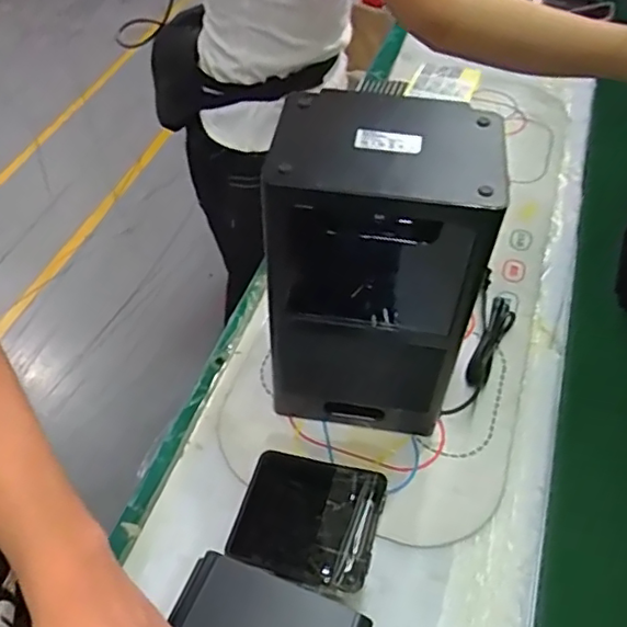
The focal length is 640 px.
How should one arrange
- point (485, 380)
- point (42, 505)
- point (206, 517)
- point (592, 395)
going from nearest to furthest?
point (42, 505) < point (206, 517) < point (485, 380) < point (592, 395)

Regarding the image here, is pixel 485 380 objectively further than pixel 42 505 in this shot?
Yes

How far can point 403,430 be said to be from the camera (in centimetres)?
75.0

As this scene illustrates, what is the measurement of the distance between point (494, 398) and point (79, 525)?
0.553m

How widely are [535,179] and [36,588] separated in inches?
38.16

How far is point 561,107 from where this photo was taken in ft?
3.760

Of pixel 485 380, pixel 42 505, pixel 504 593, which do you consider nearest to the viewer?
pixel 42 505

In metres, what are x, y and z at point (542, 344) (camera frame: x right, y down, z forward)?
(0.305, 0.042, 0.857)

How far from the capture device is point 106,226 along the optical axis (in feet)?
6.727

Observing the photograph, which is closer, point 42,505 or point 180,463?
point 42,505

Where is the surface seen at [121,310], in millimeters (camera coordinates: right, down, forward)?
(-620, -9, 2072)

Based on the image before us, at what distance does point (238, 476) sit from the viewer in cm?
73.6

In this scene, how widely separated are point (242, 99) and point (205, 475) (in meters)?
0.484

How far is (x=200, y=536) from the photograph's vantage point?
2.274 ft

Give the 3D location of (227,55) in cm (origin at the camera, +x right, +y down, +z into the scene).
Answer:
(-11.2, -33.5, 83.5)

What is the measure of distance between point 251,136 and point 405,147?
37.7cm

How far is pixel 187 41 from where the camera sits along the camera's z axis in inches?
34.94

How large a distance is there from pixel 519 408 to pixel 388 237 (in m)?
0.356

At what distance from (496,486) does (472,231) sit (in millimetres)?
336

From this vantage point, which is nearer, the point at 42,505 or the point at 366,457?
the point at 42,505

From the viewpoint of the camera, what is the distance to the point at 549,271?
3.075 ft

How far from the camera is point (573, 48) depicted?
0.613 m

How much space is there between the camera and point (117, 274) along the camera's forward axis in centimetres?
206.2
